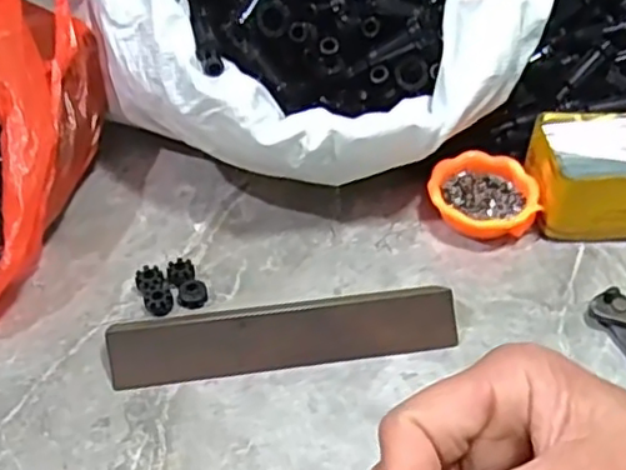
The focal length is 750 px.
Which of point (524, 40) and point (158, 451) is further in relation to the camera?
point (524, 40)

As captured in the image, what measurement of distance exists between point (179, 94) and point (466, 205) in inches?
9.17

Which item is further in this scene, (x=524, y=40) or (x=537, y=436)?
(x=524, y=40)

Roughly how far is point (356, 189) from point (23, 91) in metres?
0.257

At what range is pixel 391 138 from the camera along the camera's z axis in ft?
1.630

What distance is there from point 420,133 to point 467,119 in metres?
0.058

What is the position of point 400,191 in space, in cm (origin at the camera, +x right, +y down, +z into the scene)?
(6.8, -3.4, 59.0)

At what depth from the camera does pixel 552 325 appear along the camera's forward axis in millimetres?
499

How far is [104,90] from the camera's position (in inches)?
23.45

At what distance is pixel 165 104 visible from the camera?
0.508m

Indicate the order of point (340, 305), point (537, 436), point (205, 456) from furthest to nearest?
1. point (340, 305)
2. point (205, 456)
3. point (537, 436)

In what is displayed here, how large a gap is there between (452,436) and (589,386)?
0.044 metres

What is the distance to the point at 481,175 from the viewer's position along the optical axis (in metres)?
0.580

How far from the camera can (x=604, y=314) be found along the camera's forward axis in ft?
1.623

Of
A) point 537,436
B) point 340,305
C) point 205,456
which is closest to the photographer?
point 537,436

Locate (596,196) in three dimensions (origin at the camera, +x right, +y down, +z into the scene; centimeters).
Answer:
(19.9, -2.7, 53.5)

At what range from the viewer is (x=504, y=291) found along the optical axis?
0.519 m

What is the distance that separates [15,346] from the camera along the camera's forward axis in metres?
0.478

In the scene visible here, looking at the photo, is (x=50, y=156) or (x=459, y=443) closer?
(x=459, y=443)

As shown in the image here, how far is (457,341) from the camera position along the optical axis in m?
0.486

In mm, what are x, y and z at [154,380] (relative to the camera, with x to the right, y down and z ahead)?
(-98, 90, 460)

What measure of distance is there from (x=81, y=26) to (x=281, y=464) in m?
0.385

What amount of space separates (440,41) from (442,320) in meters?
0.200
